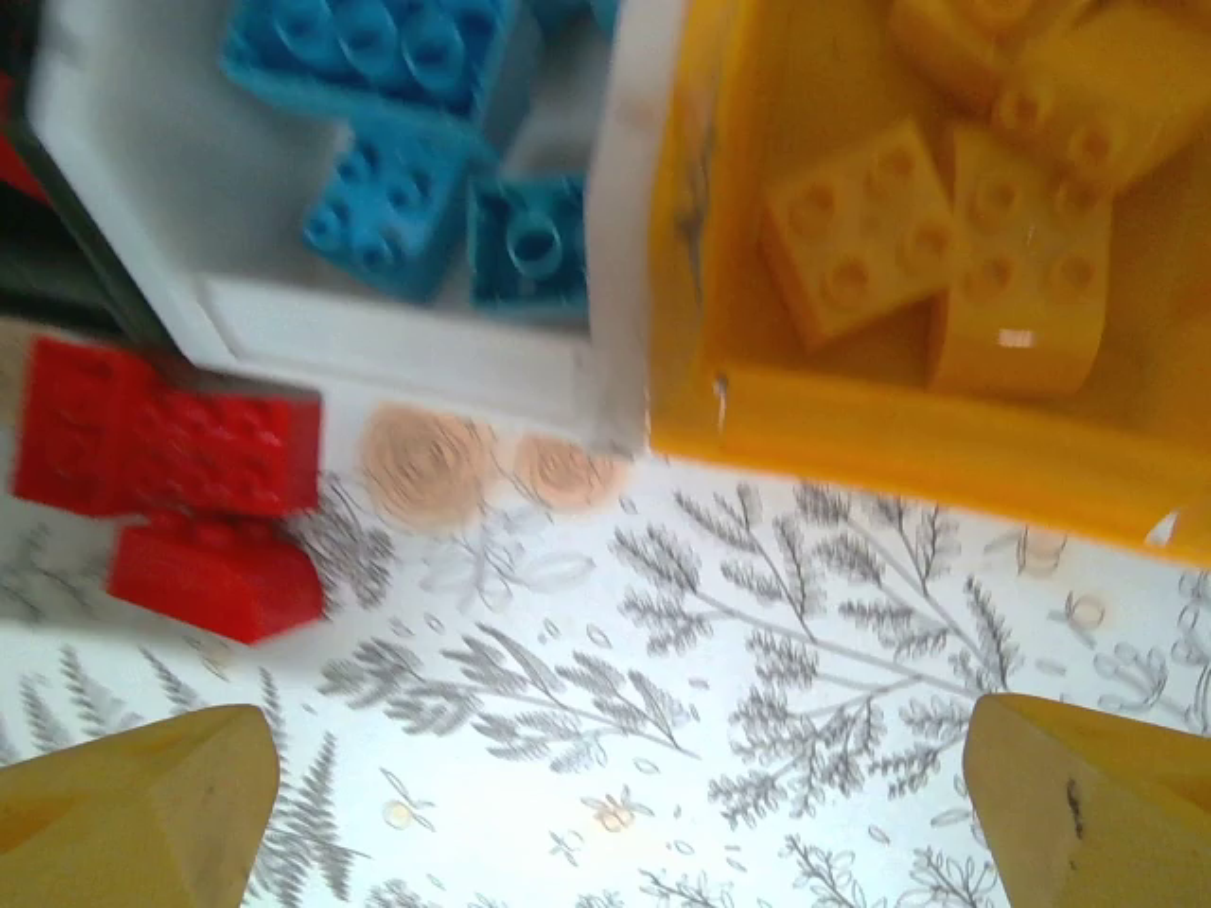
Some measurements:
[INFO] spatial distance the orange-yellow bin at column 797, row 52 to the red lego at column 237, row 581: 19.3 centimeters.
[INFO] the red lego at column 237, row 581 width: 2.9 centimeters.
[INFO] the red lego at column 237, row 581 longest visible dimension: 5.5 centimeters.
